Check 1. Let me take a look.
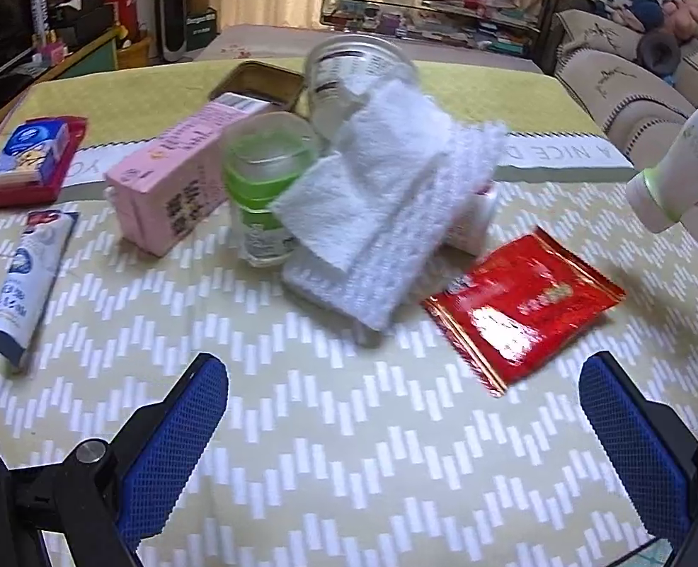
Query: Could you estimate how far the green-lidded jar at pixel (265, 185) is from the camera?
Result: 20.9 cm
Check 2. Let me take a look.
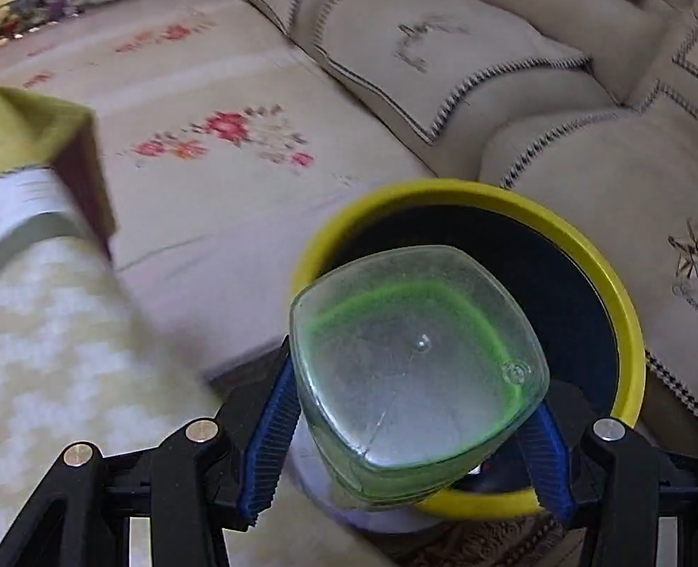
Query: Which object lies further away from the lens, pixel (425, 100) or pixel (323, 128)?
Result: pixel (323, 128)
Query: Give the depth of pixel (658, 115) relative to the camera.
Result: 85.3 cm
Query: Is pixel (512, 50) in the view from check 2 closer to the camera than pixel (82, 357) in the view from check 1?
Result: nope
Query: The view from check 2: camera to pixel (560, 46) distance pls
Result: 96.9 cm
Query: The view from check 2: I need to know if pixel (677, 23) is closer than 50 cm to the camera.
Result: nope
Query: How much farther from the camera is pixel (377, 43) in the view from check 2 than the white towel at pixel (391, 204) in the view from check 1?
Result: 77.0 cm
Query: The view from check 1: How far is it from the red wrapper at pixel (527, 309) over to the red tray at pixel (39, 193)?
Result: 34.3 cm
